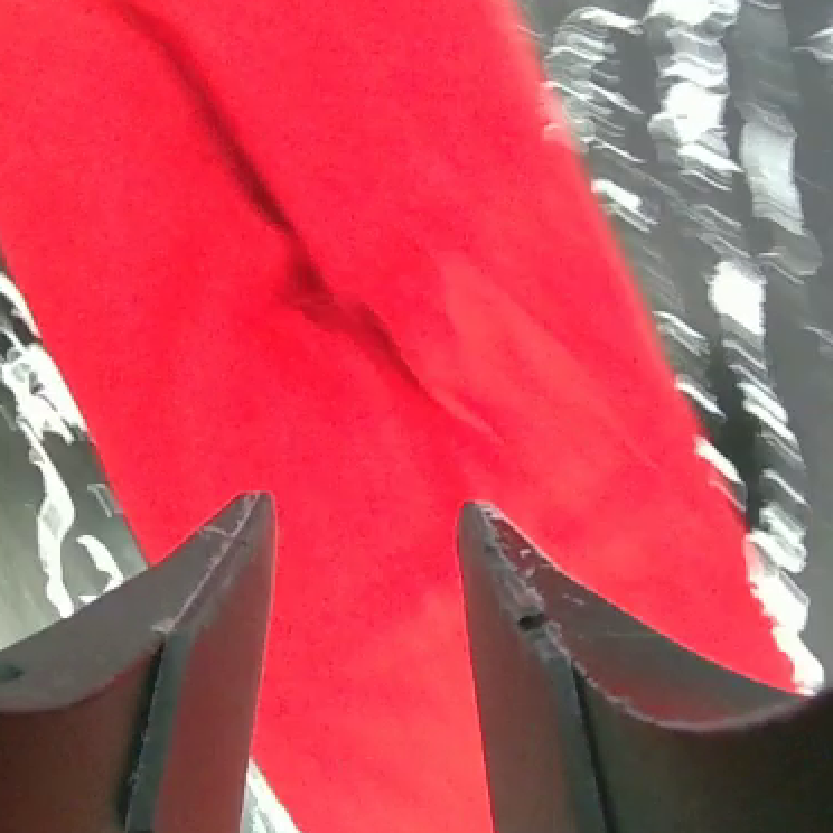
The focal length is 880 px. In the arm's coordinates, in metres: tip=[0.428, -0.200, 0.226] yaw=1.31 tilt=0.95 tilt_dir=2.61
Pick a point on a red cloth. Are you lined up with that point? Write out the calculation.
Red cloth: at (236, 97)
Going straight down, the gripper lands at: (184, 473)
Offset right in the image ~ 0.017 m
Offset up in the image ~ 0.150 m
Image right, in the arm's axes = (cos(yaw), sin(yaw)) = (cos(1.31), sin(1.31)) = (0.258, 0.966)
Image up, in the arm's axes = (-sin(yaw), cos(yaw)) = (-0.966, 0.258)
Move = offset right * image right + offset up * image up = 0.017 * (0.258, 0.966) + 0.150 * (-0.966, 0.258) = (-0.141, 0.055) m
Target = tip + move = (0.428, -0.200) + (-0.141, 0.055) = (0.287, -0.145) m
Distance to move = sqrt((-0.141)**2 + 0.055**2) = 0.151 m
Lined up (within 0.02 m)? 0.151 >= 0.02, so no
